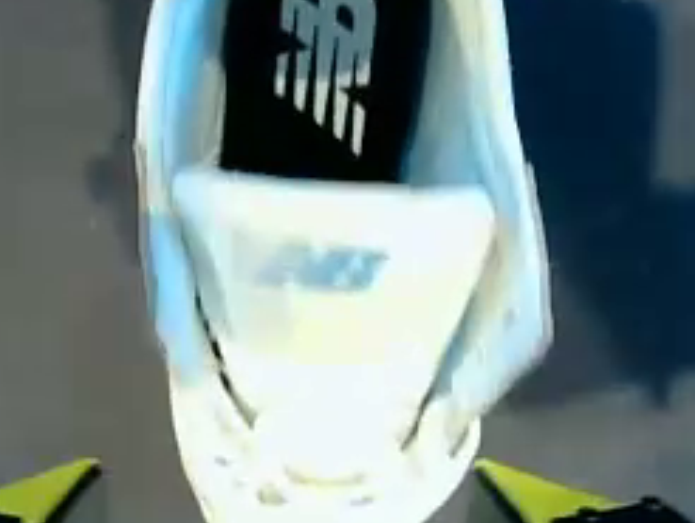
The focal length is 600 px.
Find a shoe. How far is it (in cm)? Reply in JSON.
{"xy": [391, 244], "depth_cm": 12.1}
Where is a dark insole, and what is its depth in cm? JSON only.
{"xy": [329, 15], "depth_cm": 16.1}
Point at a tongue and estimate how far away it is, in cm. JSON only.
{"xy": [334, 284], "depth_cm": 12.5}
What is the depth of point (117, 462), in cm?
26.7
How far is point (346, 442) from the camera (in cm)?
14.8
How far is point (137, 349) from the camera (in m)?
0.249
